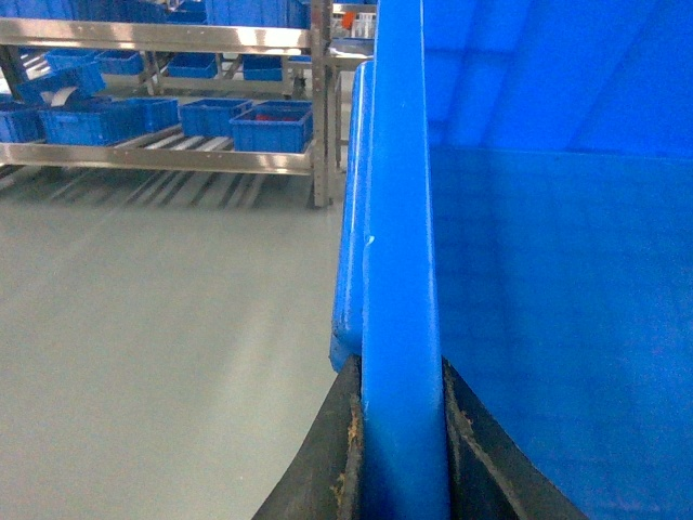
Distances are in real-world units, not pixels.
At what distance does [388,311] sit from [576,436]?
190 millimetres

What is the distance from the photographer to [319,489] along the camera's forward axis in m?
0.06

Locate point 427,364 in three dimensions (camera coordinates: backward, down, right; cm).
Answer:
(-8.4, 1.8, 1.3)

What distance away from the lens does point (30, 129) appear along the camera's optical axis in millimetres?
2073

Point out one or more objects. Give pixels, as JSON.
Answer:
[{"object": "floor", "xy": [153, 326]}, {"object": "long steel rack", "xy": [196, 157]}]

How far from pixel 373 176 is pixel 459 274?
17.7 centimetres

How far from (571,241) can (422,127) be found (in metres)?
0.21

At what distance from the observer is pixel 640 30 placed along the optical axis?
23.6 centimetres

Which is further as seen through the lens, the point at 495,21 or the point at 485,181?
the point at 485,181

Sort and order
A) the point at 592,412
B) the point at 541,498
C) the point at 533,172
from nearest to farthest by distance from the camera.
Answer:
1. the point at 541,498
2. the point at 592,412
3. the point at 533,172

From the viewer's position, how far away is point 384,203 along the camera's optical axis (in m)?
0.10

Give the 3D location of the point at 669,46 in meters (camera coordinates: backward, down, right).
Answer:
(-0.241, -0.124, 0.173)

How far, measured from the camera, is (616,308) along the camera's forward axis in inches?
10.43

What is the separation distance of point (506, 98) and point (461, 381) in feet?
0.74

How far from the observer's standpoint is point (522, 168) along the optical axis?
0.30 meters

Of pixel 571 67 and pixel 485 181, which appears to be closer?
pixel 571 67

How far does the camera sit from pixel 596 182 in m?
0.30

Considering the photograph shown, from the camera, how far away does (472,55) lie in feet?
0.82
